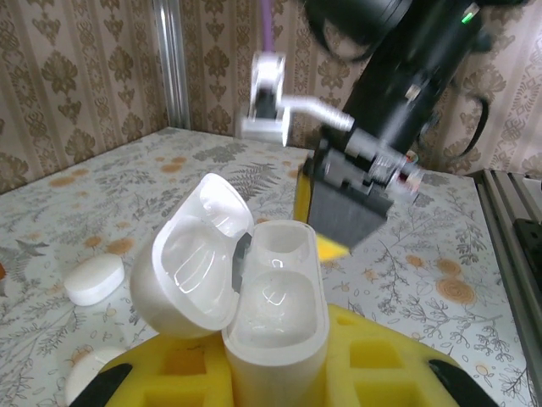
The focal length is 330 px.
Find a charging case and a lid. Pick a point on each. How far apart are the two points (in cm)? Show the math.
Charging case: pixel (213, 271), depth ≈ 7.2 cm
Lid: pixel (183, 290), depth ≈ 6.2 cm
Difference in the image plane ≈ 0.4 cm
Depth difference = 7.2 − 6.2 = 1.0 cm
Total distance = √(difference in the image plane² + depth difference²) = √(0.4² + 1.0²) = 1.1 cm
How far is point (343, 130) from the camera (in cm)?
21.8
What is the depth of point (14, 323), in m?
0.302
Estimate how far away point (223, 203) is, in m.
0.096
